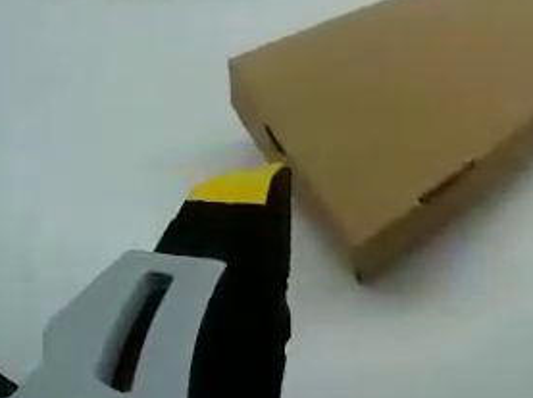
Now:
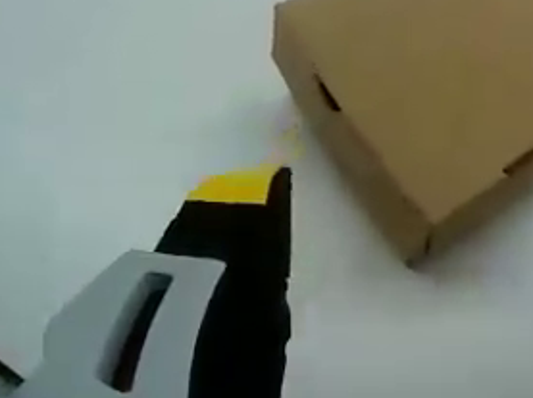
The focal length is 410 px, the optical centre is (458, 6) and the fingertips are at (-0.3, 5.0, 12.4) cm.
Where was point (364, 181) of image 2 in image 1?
[312, 206]
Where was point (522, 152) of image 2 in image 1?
[439, 182]
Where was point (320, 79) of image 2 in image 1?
[268, 127]
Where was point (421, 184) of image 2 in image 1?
[350, 211]
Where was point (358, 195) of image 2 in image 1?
[311, 216]
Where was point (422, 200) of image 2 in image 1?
[348, 226]
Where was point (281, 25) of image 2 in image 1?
[236, 78]
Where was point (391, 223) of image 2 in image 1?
[339, 241]
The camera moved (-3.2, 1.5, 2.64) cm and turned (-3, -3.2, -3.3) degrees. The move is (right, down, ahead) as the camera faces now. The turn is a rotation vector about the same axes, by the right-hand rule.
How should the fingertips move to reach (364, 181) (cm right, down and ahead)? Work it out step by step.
Same point in image 1: (312, 206)
Lens distortion: too large to triangulate
Depth ≈ 18.9 cm
Right of the camera ≈ -4.7 cm
Down from the camera ≈ 8.8 cm
From the fingertips = (right, down, depth) − fingertips = (-4.7, 8.8, 18.9) − (-0.3, 5.0, 12.4) = (-4.4, 3.8, 6.5) cm
If I closed now, would that point be between the fingertips? no
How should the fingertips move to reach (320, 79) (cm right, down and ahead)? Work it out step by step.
Same point in image 1: (268, 127)
Lens distortion: too large to triangulate
Depth ≈ 19.0 cm
Right of the camera ≈ -6.7 cm
Down from the camera ≈ 3.6 cm
From the fingertips = (right, down, depth) − fingertips = (-6.7, 3.6, 19.0) − (-0.3, 5.0, 12.4) = (-6.4, -1.4, 6.6) cm
If I closed now, would that point be between the fingertips? no
